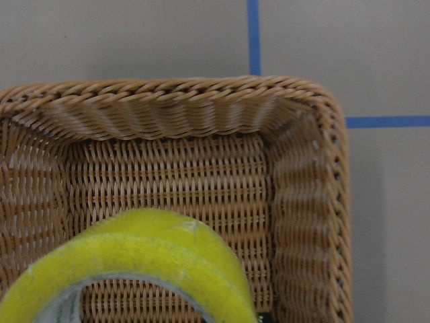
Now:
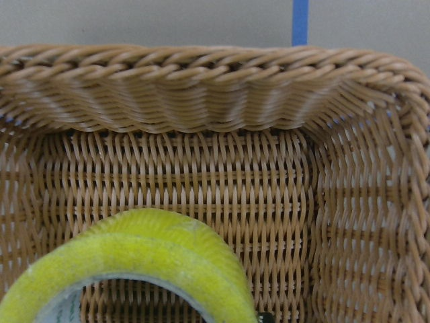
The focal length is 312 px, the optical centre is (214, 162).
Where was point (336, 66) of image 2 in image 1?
[268, 88]
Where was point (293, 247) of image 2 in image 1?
[258, 221]
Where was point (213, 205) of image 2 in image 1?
[197, 191]
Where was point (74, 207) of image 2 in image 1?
[92, 197]
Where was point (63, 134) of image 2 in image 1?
[83, 142]
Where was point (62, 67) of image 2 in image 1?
[86, 95]
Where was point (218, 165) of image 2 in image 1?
[198, 161]
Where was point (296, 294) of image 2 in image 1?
[263, 257]
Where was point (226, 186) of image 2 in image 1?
[205, 176]
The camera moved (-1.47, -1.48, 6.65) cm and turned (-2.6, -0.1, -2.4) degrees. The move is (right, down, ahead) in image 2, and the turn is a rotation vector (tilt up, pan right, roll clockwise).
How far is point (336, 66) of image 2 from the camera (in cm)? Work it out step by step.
In image 1: (268, 88)
Lens distortion: small
Corrected for the turn = (268, 88) rotated by (2.6, 0.1, 2.4) degrees = (273, 75)
Parallax in x = 273 - 336 = -63 px
Pixels from centre = 273 - 214 = 59 px
Depth = (focal length * move right - pixels from centre * move ahead) / parallax = (312 * (-1.47) - 59 * 6.65) / (-63) = (-458.64 - 392.35) / (-63) = -850.99 / (-63) = 13.5 cm
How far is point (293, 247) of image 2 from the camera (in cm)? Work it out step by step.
In image 1: (258, 221)
Lens distortion: small
Corrected for the turn = (258, 221) rotated by (2.6, 0.1, 2.4) degrees = (256, 208)
Parallax in y = 208 - 247 = -39 px
Pixels from centre = 208 - 162 = 46 px
Depth = (focal length * move down - pixels from centre * move ahead) / parallax = (312 * (-1.48) - 46 * 6.65) / (-39) = (-461.76 - 305.9) / (-39) = -767.66 / (-39) = 19.7 cm
